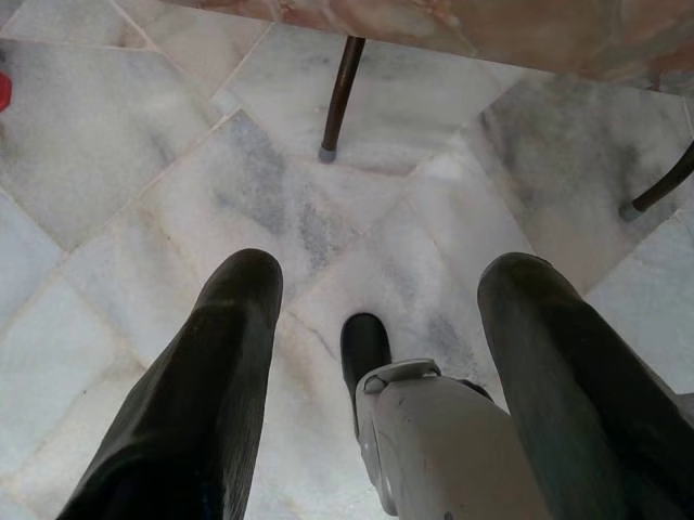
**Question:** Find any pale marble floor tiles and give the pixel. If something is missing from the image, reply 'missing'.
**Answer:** (131, 163)

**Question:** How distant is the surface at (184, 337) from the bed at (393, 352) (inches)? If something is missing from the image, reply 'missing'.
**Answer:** missing

